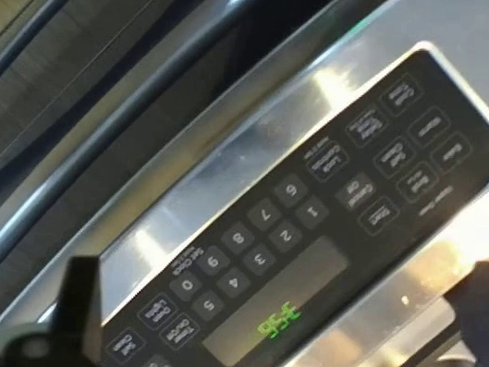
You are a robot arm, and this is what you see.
How much length does the display @ (266, 314) have?

9.0 centimeters.

